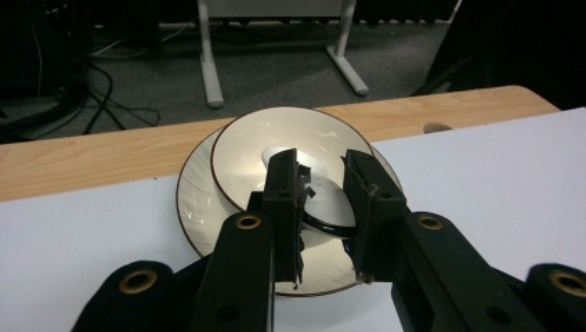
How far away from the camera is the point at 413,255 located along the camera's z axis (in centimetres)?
6.7

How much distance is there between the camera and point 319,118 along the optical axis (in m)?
0.241

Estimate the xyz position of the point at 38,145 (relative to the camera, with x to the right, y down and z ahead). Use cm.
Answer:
(-26.1, -2.0, 30.6)

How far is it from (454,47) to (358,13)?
36.17 inches

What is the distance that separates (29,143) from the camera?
307 mm

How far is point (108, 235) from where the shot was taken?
22.9cm

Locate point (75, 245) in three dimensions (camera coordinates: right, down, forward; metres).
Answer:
(-0.161, 0.060, 0.221)

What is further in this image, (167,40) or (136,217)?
(167,40)

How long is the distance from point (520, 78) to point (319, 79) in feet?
2.873

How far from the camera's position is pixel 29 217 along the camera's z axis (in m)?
0.231

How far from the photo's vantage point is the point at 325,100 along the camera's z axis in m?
1.481

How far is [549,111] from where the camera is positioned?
1.529 ft

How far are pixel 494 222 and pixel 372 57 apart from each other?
1.714 metres

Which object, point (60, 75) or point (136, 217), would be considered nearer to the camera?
point (136, 217)

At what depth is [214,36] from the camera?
1.811 m

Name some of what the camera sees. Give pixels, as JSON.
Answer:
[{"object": "bowl", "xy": [290, 148]}]

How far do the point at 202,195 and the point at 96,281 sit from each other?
0.092 m

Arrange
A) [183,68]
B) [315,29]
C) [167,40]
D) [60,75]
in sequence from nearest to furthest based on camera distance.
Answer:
[60,75] → [183,68] → [167,40] → [315,29]
